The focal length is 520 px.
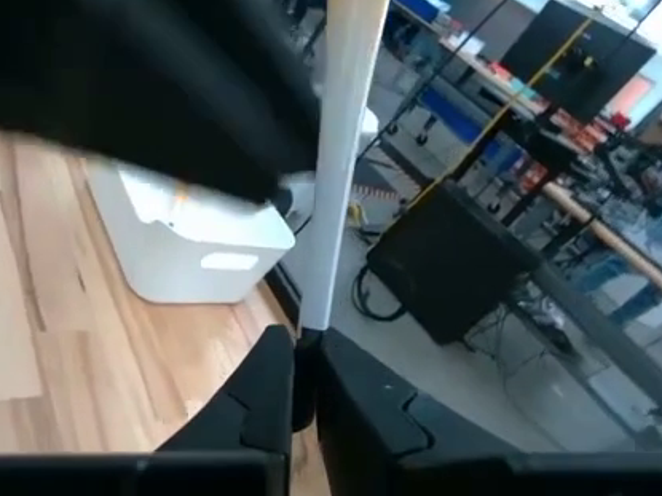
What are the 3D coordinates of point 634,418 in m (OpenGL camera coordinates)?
(1.387, -0.792, -2.568)

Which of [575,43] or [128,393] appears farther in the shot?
[575,43]

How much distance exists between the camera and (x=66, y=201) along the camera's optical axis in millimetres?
447

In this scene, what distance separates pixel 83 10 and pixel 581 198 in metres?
2.854

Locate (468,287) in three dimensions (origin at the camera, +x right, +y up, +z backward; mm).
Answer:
(602, -180, -2410)

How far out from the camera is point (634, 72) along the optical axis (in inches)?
105.58

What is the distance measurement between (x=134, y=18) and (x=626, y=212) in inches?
121.87

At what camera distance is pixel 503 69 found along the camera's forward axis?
317.2 cm

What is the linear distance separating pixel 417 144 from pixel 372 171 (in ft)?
2.543

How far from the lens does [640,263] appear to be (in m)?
2.334

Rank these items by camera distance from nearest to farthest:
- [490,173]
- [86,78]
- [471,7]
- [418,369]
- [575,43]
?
[86,78] < [418,369] < [575,43] < [490,173] < [471,7]

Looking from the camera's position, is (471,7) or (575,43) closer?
(575,43)

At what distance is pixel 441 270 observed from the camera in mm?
2437

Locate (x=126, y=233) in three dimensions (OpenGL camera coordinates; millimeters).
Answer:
(-173, 12, -419)

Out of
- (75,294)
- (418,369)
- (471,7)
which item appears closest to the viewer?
(75,294)

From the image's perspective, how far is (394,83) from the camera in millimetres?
4742

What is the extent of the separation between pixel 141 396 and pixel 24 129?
30.0cm

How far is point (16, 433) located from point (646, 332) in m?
3.034

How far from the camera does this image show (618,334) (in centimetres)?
242.9

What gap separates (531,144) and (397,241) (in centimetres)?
106.9

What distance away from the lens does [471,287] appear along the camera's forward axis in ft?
7.902

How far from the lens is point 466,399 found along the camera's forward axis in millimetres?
2292

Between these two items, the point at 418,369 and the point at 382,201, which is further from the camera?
the point at 382,201
